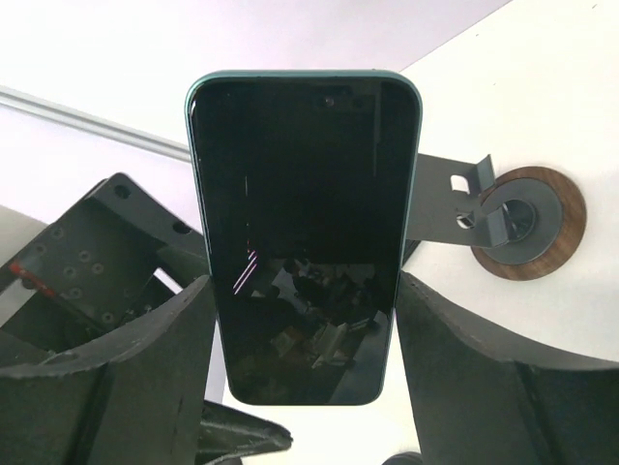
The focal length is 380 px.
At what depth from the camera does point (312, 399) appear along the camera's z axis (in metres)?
0.170

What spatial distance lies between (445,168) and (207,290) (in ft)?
0.682

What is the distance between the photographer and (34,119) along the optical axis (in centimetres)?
70.7

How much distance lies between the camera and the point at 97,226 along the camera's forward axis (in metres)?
0.180

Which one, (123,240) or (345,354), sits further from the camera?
(123,240)

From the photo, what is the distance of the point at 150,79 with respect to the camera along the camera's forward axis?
23.16 inches

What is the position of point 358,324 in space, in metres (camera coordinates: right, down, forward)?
(0.019, 0.034, 0.149)

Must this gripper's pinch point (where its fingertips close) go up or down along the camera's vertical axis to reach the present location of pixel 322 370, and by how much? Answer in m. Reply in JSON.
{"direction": "down", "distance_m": 0.039}

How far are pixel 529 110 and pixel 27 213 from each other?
2.635ft

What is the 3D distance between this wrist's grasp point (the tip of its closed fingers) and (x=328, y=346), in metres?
0.029

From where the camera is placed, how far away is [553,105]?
0.996ft

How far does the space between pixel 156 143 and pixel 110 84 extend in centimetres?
19.4

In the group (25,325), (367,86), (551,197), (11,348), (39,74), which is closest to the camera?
(367,86)

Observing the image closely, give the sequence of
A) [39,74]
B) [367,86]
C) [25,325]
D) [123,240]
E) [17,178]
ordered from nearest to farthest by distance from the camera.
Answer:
[367,86], [25,325], [123,240], [39,74], [17,178]

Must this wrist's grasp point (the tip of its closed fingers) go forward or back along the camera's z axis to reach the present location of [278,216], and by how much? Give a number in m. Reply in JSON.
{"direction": "back", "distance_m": 0.023}

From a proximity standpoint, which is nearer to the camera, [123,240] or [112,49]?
[123,240]

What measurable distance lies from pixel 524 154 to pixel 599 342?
6.16 inches

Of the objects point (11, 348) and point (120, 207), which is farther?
point (120, 207)

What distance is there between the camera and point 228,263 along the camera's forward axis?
136 millimetres

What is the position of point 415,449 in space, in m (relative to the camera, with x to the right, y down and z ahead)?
(0.097, 0.196, 0.348)

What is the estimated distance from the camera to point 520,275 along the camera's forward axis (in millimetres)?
293

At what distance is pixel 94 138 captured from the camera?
75.9 centimetres

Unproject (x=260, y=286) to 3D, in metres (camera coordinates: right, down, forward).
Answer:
(-0.019, 0.018, 0.140)

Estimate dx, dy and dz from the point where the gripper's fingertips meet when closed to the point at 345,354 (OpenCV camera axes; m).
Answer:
(0.016, 0.031, 0.007)

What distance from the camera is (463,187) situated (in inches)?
11.44

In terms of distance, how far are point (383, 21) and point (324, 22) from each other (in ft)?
0.216

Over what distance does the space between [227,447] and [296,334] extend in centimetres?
4.9
